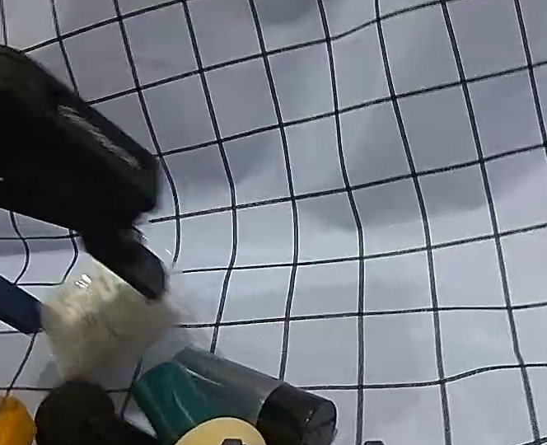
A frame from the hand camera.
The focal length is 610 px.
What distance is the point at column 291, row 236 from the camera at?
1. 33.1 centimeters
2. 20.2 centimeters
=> 1. 33.1 centimeters
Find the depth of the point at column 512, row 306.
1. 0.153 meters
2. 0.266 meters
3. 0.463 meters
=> 2. 0.266 meters
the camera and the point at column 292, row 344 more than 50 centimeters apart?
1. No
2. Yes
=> 1. No
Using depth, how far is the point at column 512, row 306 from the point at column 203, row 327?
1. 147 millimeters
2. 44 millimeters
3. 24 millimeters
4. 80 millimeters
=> 1. 147 millimeters
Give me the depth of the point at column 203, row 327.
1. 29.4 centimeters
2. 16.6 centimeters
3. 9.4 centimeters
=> 1. 29.4 centimeters
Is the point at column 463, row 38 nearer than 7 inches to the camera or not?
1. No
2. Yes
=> 1. No
